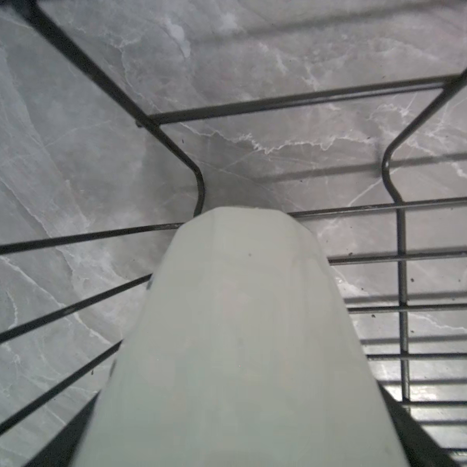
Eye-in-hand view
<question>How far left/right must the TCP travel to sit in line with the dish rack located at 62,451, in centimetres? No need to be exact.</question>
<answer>4 centimetres left or so.</answer>
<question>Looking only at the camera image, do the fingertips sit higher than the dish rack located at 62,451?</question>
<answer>Yes.</answer>
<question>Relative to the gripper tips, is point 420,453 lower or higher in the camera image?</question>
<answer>Point 420,453 is lower in the camera image.</answer>
